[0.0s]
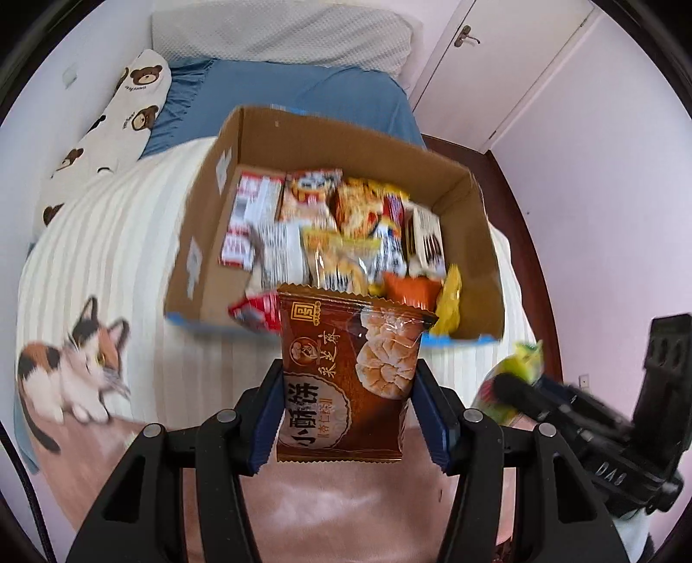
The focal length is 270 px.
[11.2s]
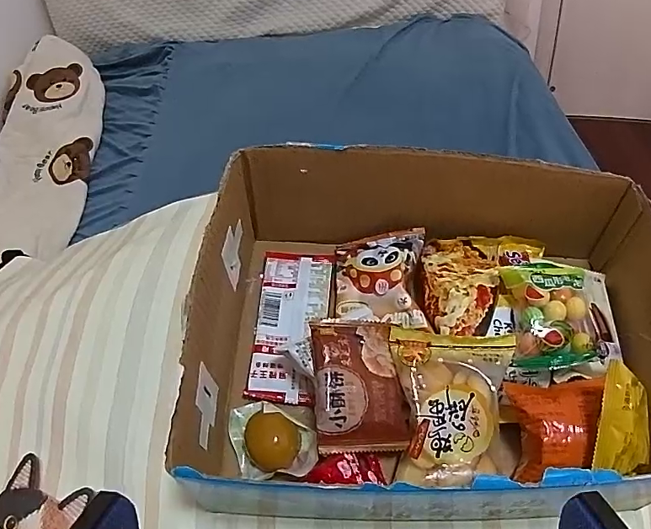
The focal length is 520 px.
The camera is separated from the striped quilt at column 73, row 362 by 39.7 centimetres.
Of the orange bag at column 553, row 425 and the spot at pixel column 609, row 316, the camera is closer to the orange bag at column 553, row 425.
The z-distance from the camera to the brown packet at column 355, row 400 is 32.6 centimetres.
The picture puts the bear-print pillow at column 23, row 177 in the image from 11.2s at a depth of 109.3 centimetres.
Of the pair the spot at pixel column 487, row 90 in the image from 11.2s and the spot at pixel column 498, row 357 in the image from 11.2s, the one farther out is the spot at pixel column 487, row 90 in the image from 11.2s.
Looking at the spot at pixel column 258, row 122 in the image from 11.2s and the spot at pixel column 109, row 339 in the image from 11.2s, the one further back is the spot at pixel column 258, row 122 in the image from 11.2s.
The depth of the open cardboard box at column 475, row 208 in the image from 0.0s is 32.6 centimetres.
